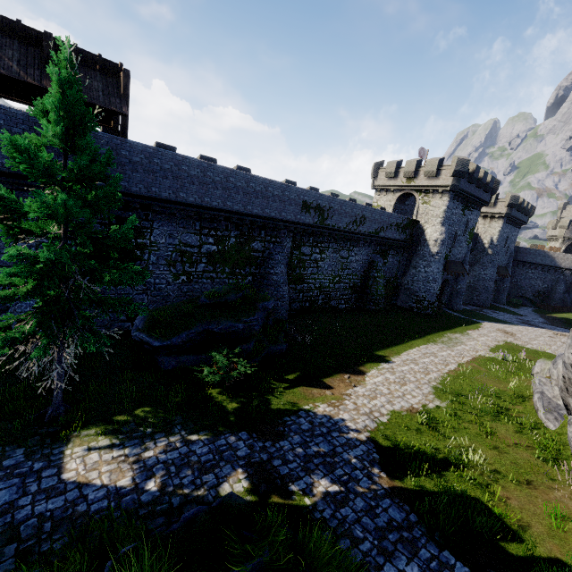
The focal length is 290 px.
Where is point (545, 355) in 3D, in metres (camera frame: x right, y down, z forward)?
(21.97, 5.86, 24.20)

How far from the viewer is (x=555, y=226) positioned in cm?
5719

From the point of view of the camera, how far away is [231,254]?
2016 centimetres

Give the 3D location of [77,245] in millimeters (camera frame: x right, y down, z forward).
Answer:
(-10660, -2077, 14609)

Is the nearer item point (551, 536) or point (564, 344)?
point (551, 536)

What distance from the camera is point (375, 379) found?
15.7 meters

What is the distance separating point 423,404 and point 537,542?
246 inches

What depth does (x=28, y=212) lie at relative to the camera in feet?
23.5

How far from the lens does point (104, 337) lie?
8391 millimetres

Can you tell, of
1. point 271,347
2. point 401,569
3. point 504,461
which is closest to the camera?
point 401,569

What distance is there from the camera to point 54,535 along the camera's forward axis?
6.40 metres

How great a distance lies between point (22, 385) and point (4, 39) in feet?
47.3

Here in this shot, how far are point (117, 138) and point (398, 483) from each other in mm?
18629

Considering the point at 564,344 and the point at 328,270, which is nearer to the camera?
the point at 328,270

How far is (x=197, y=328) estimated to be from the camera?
1381 centimetres

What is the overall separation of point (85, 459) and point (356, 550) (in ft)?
25.0

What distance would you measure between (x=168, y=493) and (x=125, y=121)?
651 inches

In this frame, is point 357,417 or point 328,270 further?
point 328,270

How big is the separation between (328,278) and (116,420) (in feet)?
67.8

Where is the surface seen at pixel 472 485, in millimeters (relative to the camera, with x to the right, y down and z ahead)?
(6129, 6570, 9406)

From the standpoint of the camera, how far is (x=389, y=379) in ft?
51.6

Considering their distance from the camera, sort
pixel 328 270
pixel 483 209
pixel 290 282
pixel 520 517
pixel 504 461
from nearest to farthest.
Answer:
pixel 520 517 → pixel 504 461 → pixel 290 282 → pixel 328 270 → pixel 483 209

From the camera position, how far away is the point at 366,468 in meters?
9.50
